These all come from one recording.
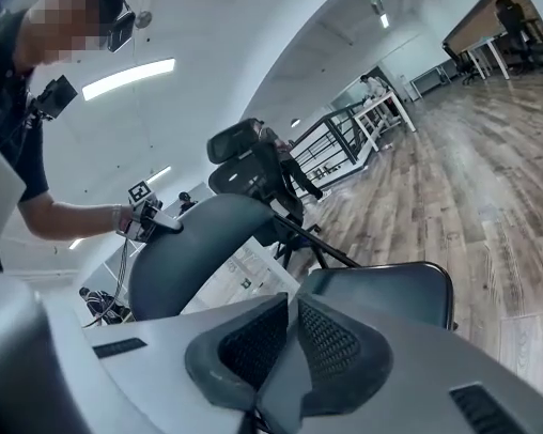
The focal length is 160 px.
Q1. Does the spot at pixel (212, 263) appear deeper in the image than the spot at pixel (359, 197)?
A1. nope

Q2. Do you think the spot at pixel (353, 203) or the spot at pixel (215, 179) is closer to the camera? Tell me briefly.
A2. It's the spot at pixel (215, 179).

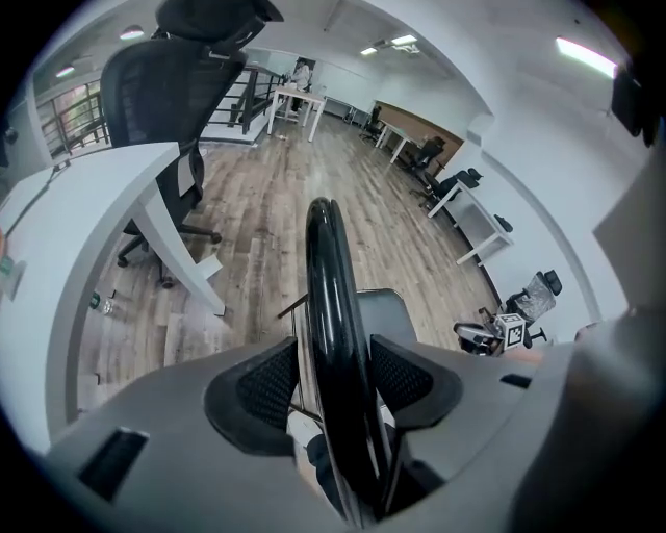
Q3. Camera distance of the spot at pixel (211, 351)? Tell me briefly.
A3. Looks like 0.57 m.

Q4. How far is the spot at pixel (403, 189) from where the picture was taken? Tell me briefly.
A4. Somewhere near 2.49 m.

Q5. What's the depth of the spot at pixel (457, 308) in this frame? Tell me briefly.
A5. Somewhere near 1.36 m.

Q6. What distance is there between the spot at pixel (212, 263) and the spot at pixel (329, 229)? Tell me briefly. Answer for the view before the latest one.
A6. approx 1.30 m

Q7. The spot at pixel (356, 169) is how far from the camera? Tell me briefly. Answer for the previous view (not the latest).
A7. 2.26 m or so.

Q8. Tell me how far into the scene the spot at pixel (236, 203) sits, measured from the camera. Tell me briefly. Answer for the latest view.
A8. Looks like 1.07 m.

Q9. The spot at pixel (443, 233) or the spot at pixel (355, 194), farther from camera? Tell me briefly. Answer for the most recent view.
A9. It would be the spot at pixel (443, 233).

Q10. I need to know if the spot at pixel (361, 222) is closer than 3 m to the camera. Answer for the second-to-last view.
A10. yep

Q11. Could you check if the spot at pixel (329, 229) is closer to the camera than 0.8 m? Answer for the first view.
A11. nope

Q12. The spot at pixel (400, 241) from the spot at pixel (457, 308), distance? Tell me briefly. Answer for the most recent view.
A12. Around 0.94 m.

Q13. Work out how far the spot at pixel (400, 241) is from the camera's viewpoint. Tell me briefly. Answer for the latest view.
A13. About 1.57 m.

